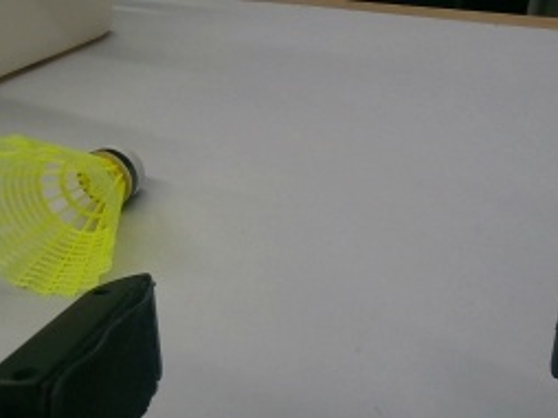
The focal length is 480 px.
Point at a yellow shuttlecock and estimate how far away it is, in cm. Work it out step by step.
Location: (40, 192)
Edge pixels: (31, 290), (49, 144)
Size in pixels = √((49 − 31)² + (290 − 144)²) = 147 px
Actual size ≈ 6.0 cm
Depth = focal length × actual size ÷ size in pixels = 480 × 6.0 ÷ 147 = 19.6 cm
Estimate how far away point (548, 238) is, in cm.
19.8
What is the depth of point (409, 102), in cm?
30.0
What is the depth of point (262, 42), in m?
0.400
